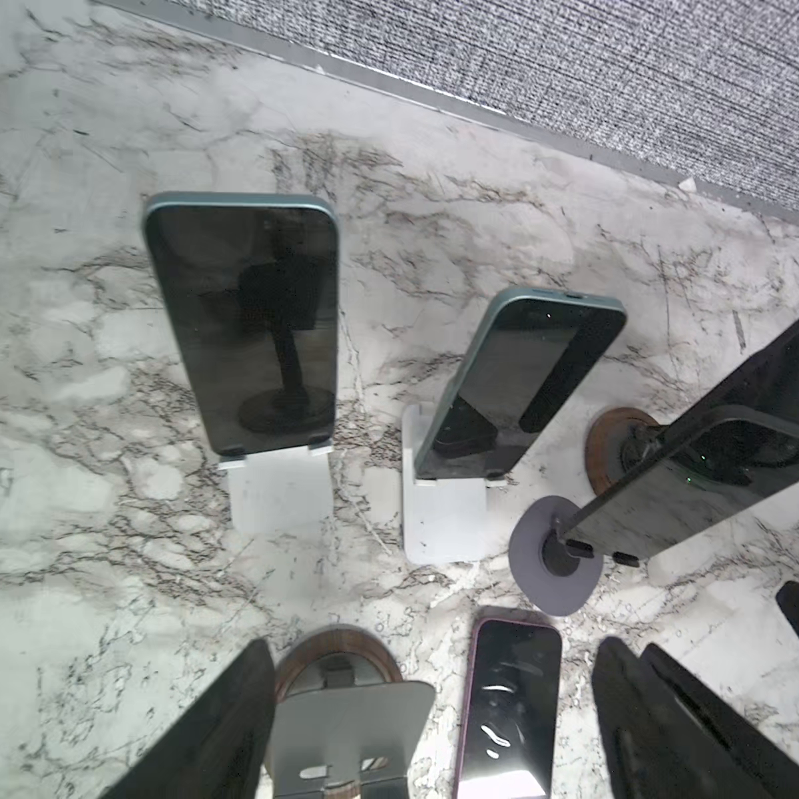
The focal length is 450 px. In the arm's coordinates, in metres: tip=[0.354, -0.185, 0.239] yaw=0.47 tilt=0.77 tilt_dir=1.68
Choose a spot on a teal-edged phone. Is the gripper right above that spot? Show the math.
Teal-edged phone: at (242, 251)
Going straight down, the gripper lands at: (321, 567)
Error right in the picture ≈ -0.052 m
Error up in the picture ≈ 0.123 m
Picture right, in the arm's axes = (cos(yaw), sin(yaw)) = (cos(0.47), sin(0.47)) = (0.892, 0.453)
Picture up, in the arm's axes = (-sin(yaw), cos(yaw)) = (-0.453, 0.892)
Move = error right × picture right + error up × picture up = -0.052 × (0.892, 0.453) + 0.123 × (-0.453, 0.892) = (-0.102, 0.086) m
Goal = tip + move = (0.354, -0.185) + (-0.102, 0.086) = (0.252, -0.099) m
Distance to move = √((-0.102)² + 0.086²) = 0.133 m
Lined up (within 0.02 m)? 0.133 ≥ 0.02, so no
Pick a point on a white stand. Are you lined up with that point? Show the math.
White stand: at (277, 484)
Going straight down, the gripper lands at: (321, 567)
Error right in the picture ≈ -0.032 m
Error up in the picture ≈ 0.052 m
Picture right, in the arm's axes = (cos(yaw), sin(yaw)) = (cos(0.47), sin(0.47)) = (0.892, 0.453)
Picture up, in the arm's axes = (-sin(yaw), cos(yaw)) = (-0.453, 0.892)
Move = error right × picture right + error up × picture up = -0.032 × (0.892, 0.453) + 0.052 × (-0.453, 0.892) = (-0.052, 0.032) m
Goal = tip + move = (0.354, -0.185) + (-0.052, 0.032) = (0.302, -0.153) m
Distance to move = √((-0.052)² + 0.032²) = 0.061 m
Lined up (within 0.02 m)? 0.061 ≥ 0.02, so no
